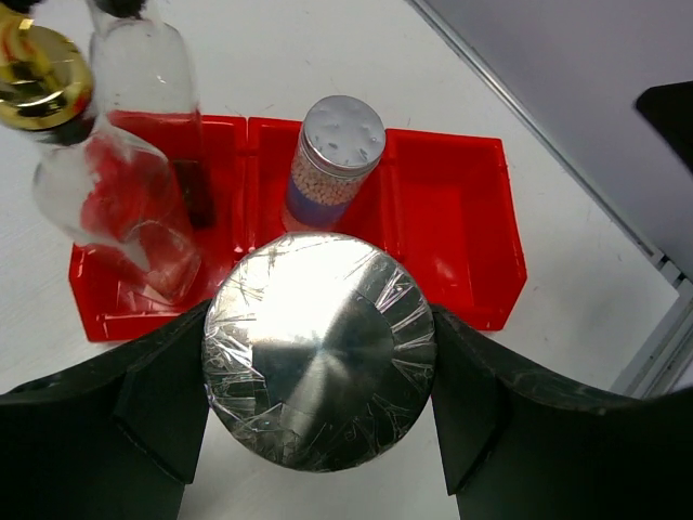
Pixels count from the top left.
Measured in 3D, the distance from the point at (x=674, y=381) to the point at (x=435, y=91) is 0.425 m.
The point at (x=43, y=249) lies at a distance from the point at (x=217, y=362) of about 0.339 m.
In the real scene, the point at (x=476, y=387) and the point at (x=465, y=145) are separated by 0.350 m, point to point.
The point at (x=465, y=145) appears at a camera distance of 0.401 m.
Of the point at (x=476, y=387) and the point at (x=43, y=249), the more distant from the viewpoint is the point at (x=43, y=249).
